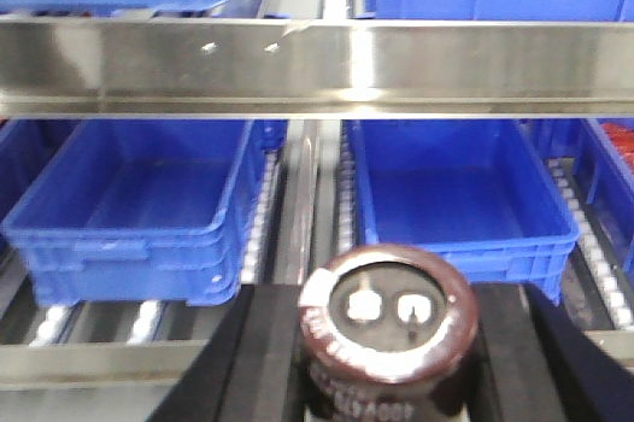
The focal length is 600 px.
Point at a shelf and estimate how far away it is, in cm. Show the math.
Pixel: (387, 64)
Edges: (385, 22), (385, 115)
Size in pixels = 115 - 22 = 93 px
True size: about 9.3 cm
Distance = focal length * true size / size in pixels = 600 * 9.3 / 93 = 60.0 cm
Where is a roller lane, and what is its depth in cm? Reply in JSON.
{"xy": [258, 234], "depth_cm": 109.9}
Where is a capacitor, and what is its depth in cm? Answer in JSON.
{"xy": [389, 311], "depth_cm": 9.7}
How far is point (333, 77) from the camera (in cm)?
58.1
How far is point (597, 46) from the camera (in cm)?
58.6
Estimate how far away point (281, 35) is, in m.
0.553
